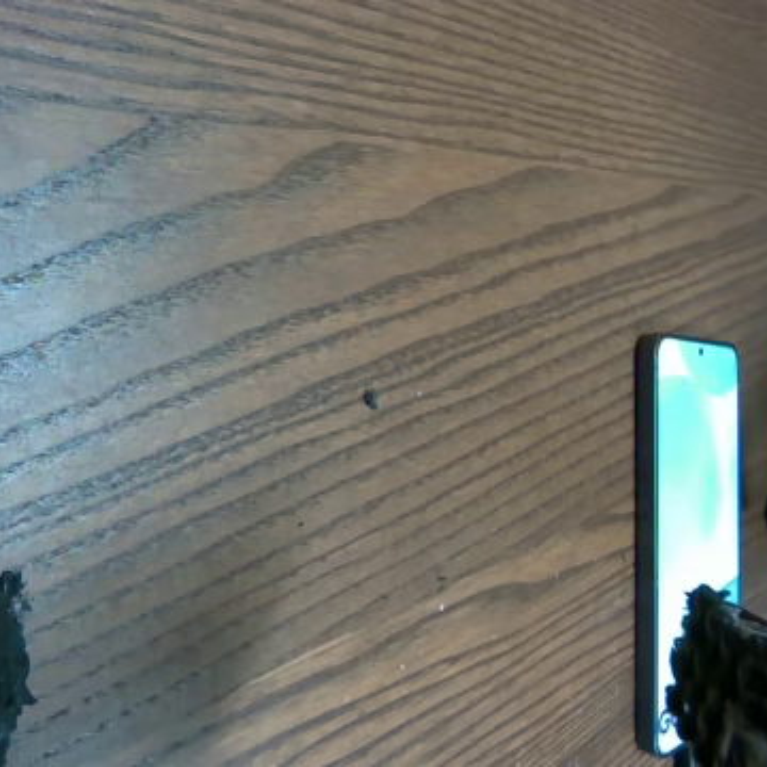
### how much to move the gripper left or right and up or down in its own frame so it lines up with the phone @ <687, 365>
In gripper coordinates, pointing the fingers straight at the phone @ <687, 365> calls for a shift of 12.8 cm to the right and 3.9 cm down.

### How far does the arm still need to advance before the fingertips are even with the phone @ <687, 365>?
Looks like 17.5 cm.

